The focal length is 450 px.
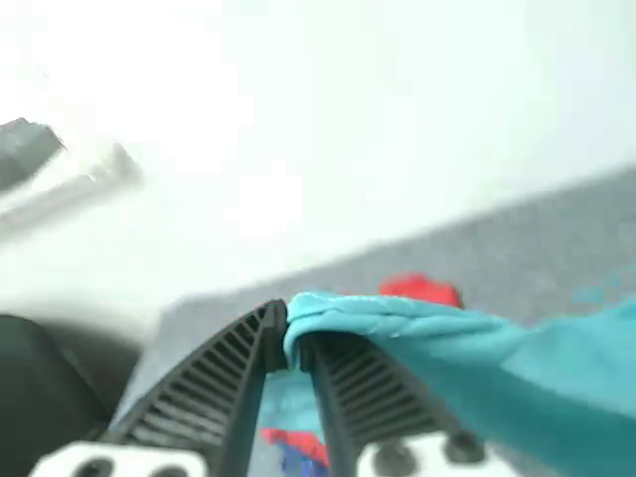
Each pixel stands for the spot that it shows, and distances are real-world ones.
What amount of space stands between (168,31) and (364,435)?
0.443 m

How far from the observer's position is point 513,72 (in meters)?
0.461

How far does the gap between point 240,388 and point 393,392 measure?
0.031m

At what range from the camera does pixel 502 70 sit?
46.1cm

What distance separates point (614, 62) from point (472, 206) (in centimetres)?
19.8

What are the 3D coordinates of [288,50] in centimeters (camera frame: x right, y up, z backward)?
(-2.0, 18.1, -44.5)

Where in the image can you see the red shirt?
[422, 290]

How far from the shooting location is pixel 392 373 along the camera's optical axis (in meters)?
0.097

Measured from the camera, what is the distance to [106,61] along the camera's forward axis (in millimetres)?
448

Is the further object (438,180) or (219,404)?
(438,180)

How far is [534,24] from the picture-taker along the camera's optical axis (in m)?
0.430

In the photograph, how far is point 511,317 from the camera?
16.85 inches

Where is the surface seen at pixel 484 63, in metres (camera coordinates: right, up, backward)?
(0.176, 0.172, -0.456)

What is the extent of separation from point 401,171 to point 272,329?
45.3 centimetres

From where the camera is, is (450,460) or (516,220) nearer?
(450,460)

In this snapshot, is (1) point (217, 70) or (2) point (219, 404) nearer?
(2) point (219, 404)

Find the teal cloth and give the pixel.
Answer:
(417, 333)

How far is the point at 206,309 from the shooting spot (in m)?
0.634

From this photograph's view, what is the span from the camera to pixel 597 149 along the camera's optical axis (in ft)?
1.700
